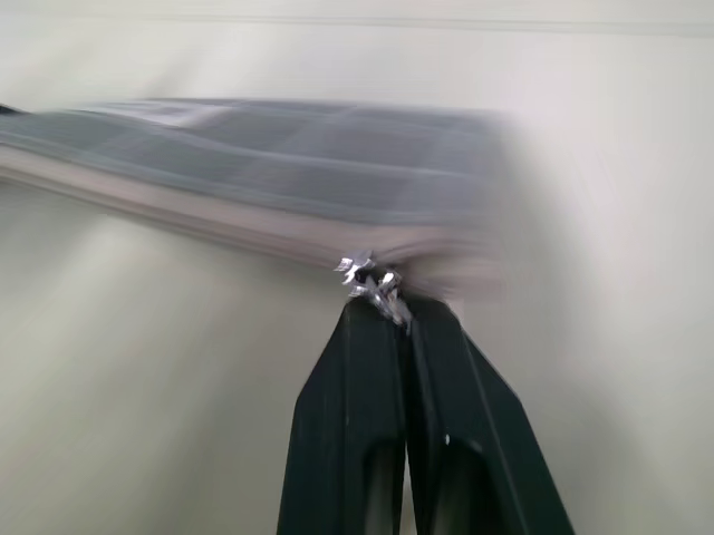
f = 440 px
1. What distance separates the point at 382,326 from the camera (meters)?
The camera is 0.074 meters from the point at 382,326.
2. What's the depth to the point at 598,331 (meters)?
The camera is 0.129 meters from the point at 598,331.
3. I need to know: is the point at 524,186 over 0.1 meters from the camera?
yes
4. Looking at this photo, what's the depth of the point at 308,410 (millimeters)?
About 63 millimeters from the camera.
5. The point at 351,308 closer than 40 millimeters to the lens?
no
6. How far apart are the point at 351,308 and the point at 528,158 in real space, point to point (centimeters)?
The distance is about 12.1 centimeters.
